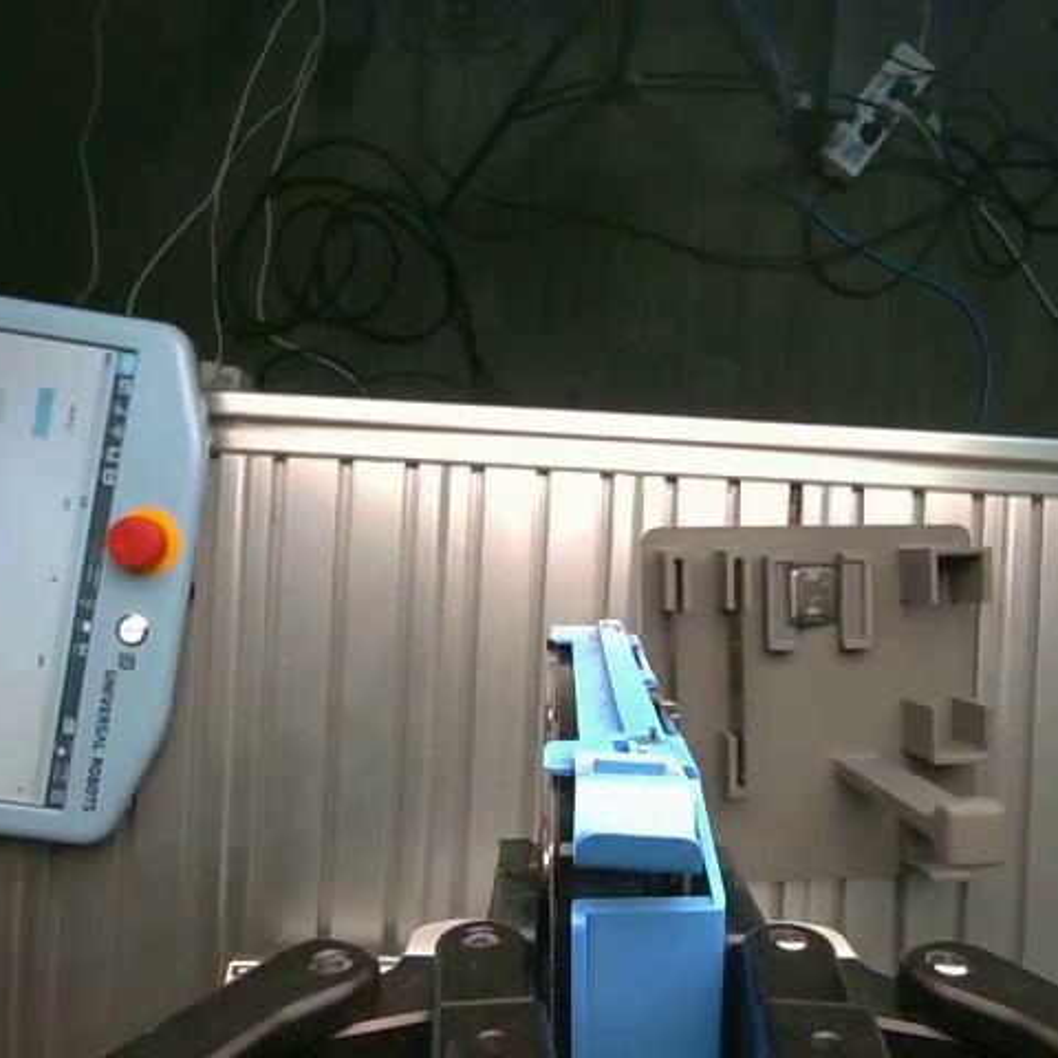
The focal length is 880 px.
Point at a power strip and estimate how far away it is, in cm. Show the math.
Location: (904, 76)
Edge pixels: (831, 174), (920, 53)
Size in pixels = √((920 - 831)² + (174 - 53)²) = 150 px
Physical size ≈ 24.8 cm
Distance from the camera = focal length × physical size / size in pixels = 880 × 24.8 / 150 = 145.5 cm
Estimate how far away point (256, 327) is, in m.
1.341
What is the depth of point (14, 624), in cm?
48.4
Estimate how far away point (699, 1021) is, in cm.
11.1
